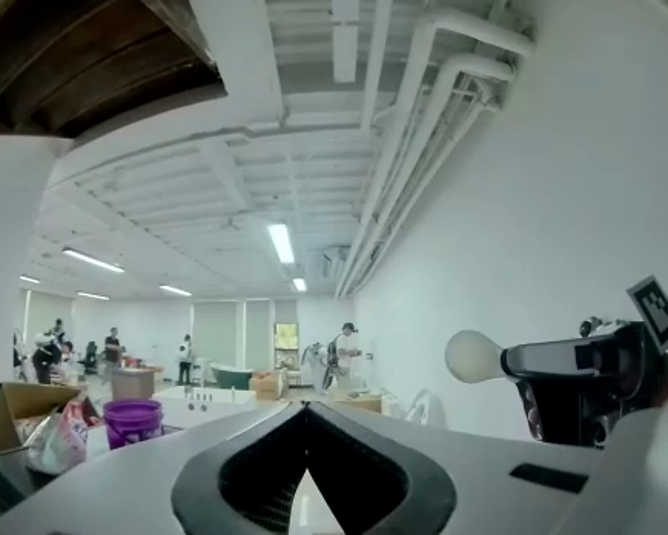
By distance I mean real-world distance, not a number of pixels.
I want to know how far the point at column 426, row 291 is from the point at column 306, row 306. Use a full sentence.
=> The direct distance between the point at column 426, row 291 and the point at column 306, row 306 works out to 3253 millimeters.
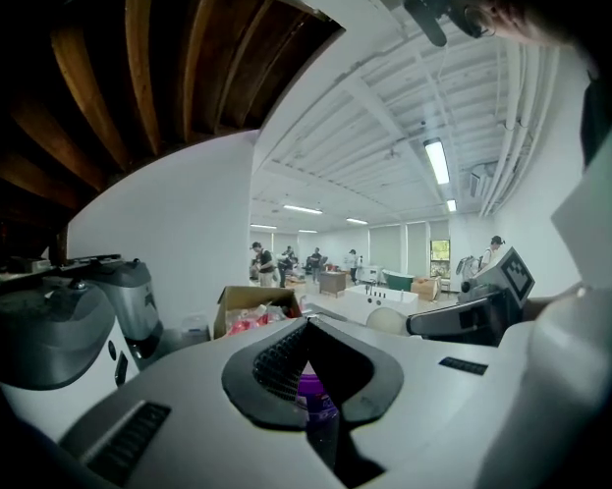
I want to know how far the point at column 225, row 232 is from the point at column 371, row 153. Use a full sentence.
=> The direct distance between the point at column 225, row 232 and the point at column 371, row 153 works out to 2139 millimeters.
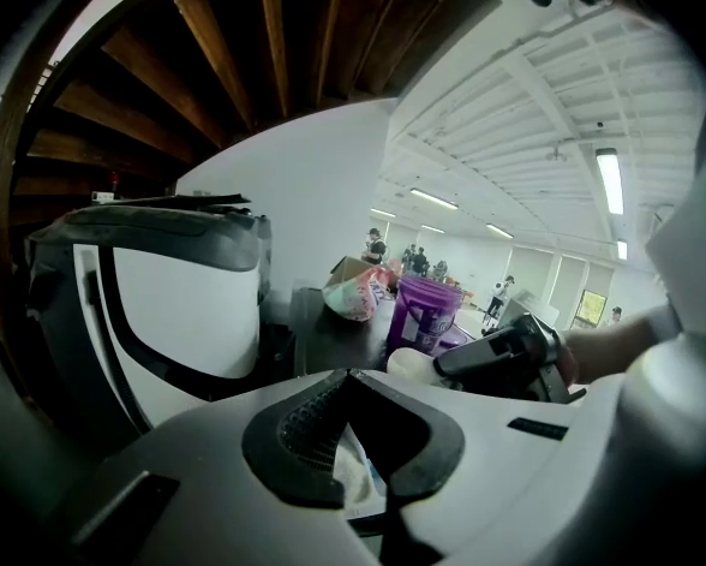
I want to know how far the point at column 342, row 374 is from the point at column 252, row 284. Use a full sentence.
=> The direct distance between the point at column 342, row 374 and the point at column 252, row 284 works out to 420 millimeters.
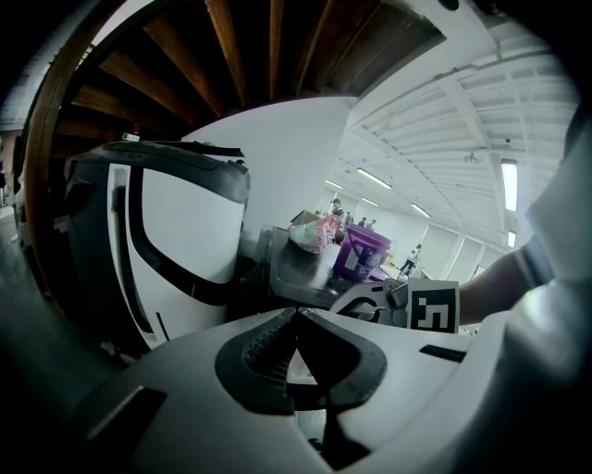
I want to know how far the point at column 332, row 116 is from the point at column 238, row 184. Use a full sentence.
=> The direct distance between the point at column 332, row 116 and the point at column 238, row 184 works out to 1678 millimeters.
